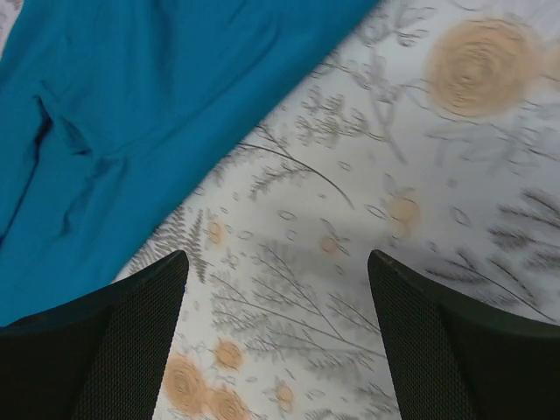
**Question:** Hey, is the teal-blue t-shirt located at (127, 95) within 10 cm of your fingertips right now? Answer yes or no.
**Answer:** no

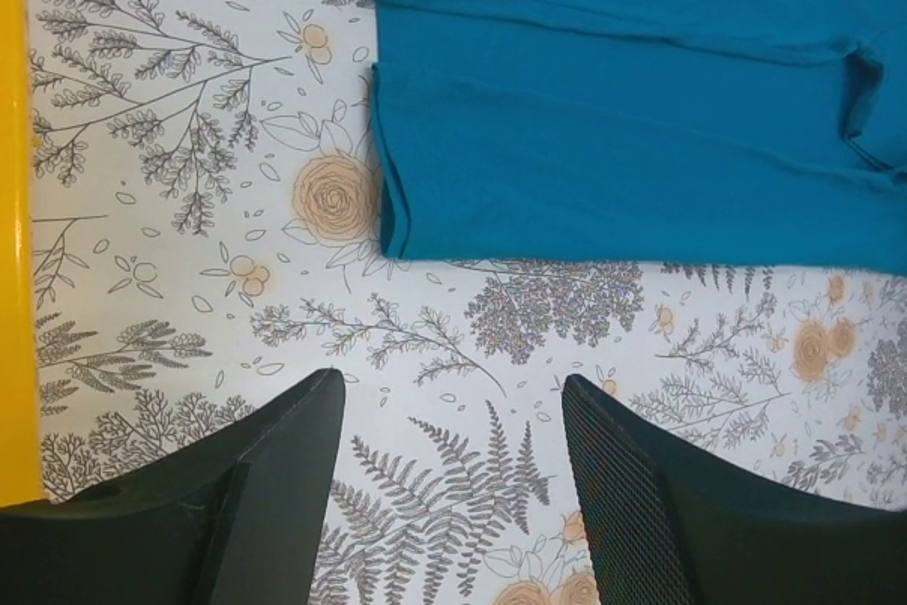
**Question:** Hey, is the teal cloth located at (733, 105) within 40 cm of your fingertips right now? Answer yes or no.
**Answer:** yes

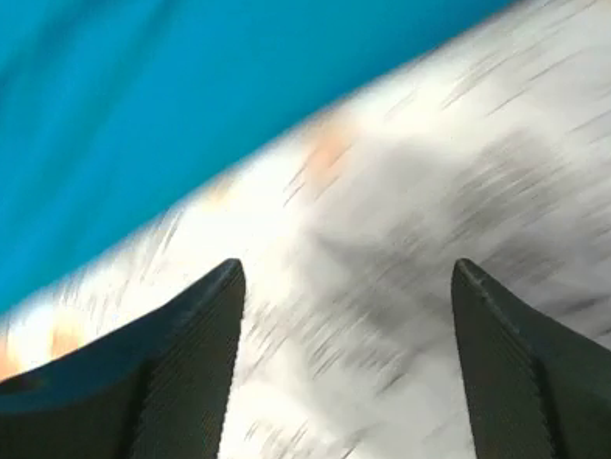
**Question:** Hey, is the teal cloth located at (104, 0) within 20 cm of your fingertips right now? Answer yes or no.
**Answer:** yes

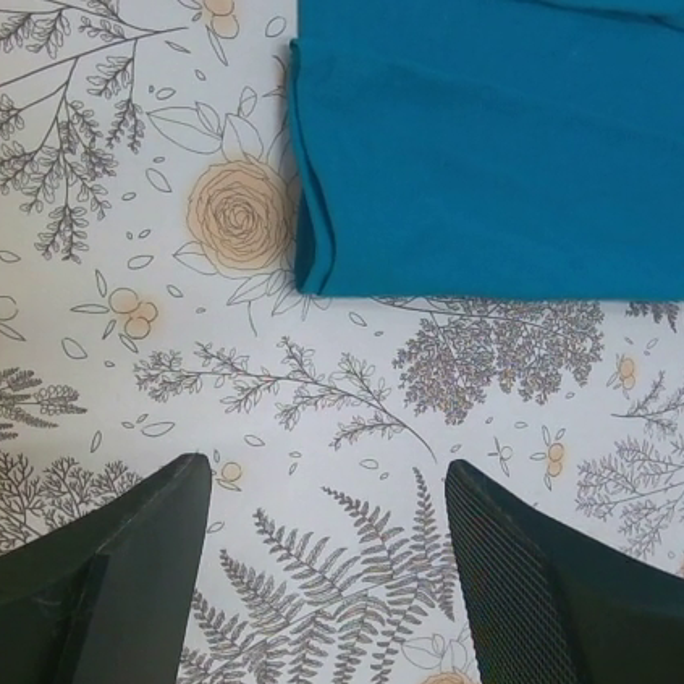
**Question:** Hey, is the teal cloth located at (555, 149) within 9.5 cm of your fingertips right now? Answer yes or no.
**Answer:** no

